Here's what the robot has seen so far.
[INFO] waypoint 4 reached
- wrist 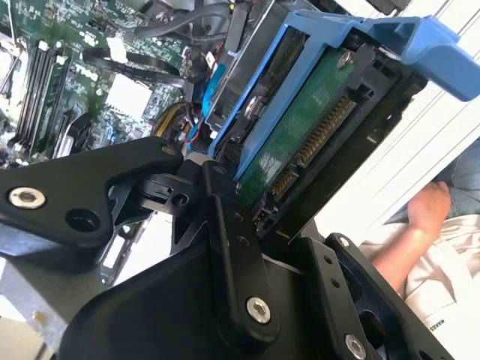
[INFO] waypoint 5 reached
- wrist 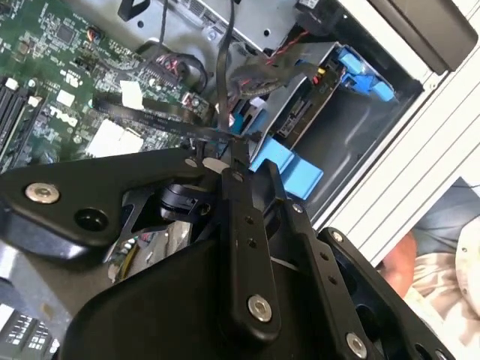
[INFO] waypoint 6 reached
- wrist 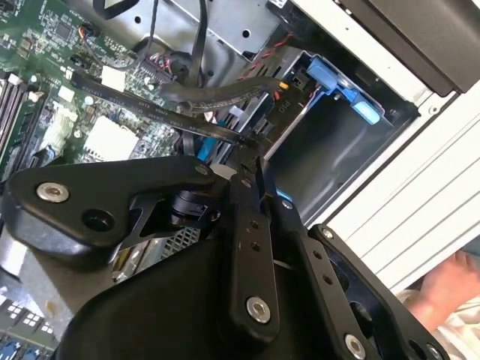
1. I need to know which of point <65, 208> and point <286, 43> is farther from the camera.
point <286, 43>
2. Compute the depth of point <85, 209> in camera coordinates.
around 0.07 m
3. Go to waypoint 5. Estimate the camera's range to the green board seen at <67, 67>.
around 0.28 m
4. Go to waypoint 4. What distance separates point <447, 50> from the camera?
around 0.07 m
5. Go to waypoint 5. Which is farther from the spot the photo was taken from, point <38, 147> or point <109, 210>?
point <38, 147>
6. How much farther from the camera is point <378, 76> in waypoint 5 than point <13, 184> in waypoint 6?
0.13 m
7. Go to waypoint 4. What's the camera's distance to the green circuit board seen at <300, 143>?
around 0.10 m
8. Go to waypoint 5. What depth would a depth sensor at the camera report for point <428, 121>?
around 0.40 m
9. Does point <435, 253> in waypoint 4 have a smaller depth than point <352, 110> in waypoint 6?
no
